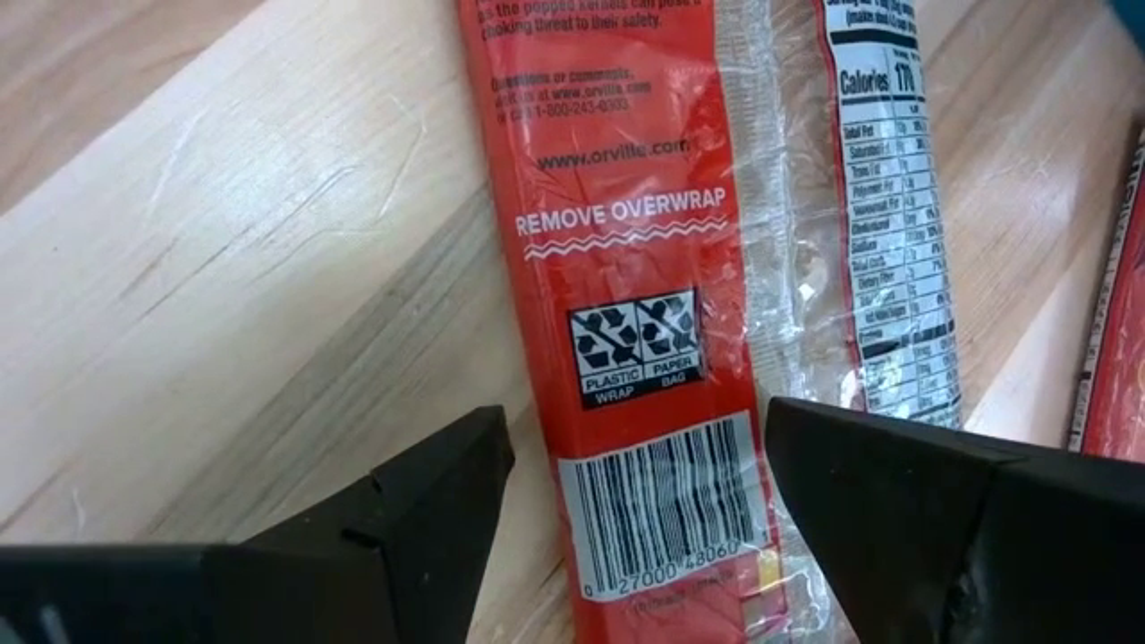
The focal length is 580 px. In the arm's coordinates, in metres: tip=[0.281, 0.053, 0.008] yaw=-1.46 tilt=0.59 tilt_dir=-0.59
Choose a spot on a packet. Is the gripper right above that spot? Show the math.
Packet: pixel (619, 285)
Going straight down, the gripper lands at: (631, 428)
Error right in the image ≈ -0.008 m
Error up in the image ≈ 0.026 m
Image right, in the arm's axes = (cos(yaw), sin(yaw)) = (cos(-1.46), sin(-1.46)) = (0.111, -0.994)
Image up, in the arm's axes = (-sin(yaw), cos(yaw)) = (0.994, 0.111)
Move = error right * image right + error up * image up = -0.008 * (0.111, -0.994) + 0.026 * (0.994, 0.111) = (0.025, 0.011) m
Goal = tip + move = (0.281, 0.053) + (0.025, 0.011) = (0.306, 0.064) m
Distance to move = sqrt(0.025^2 + 0.011^2) = 0.027 m
Lined up (within 0.02 m)? 0.027 >= 0.02, so no
